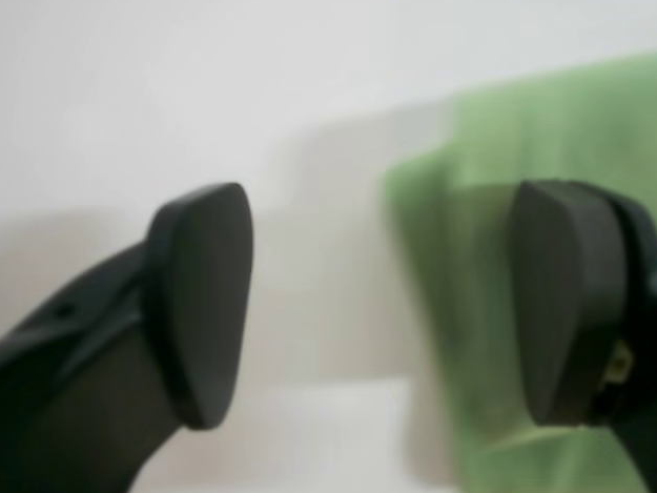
Input: distance camera point <339, 35>
Give it in mm.
Output: 174 mm
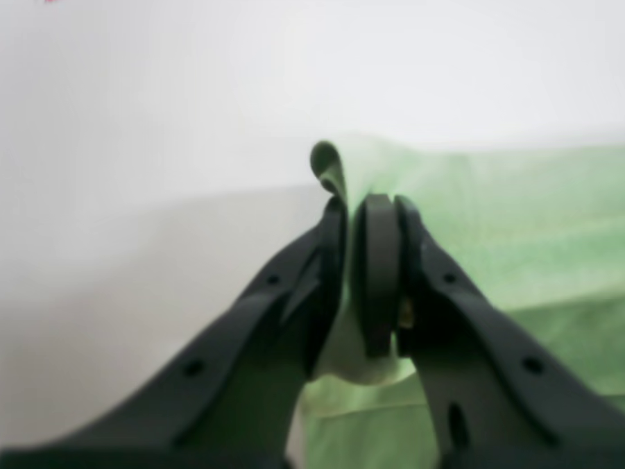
Input: distance camera point <374, 260>
Give it in mm.
Output: 93 mm
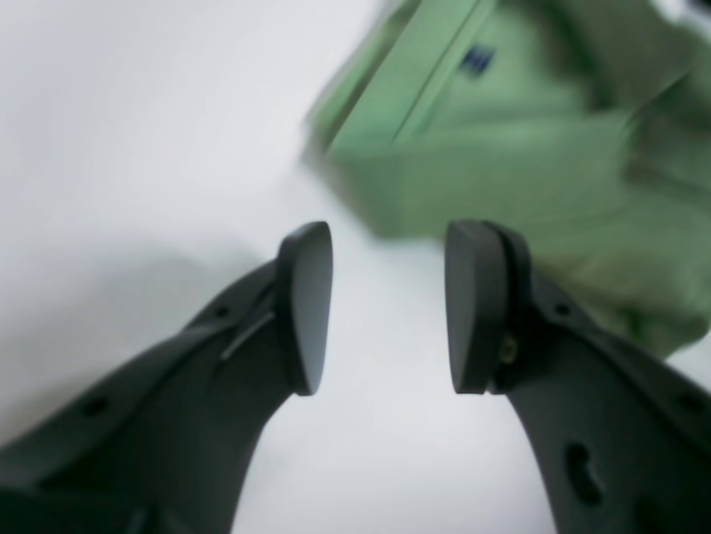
Input: distance camera point <567, 452>
Give it in mm.
Output: 69 mm
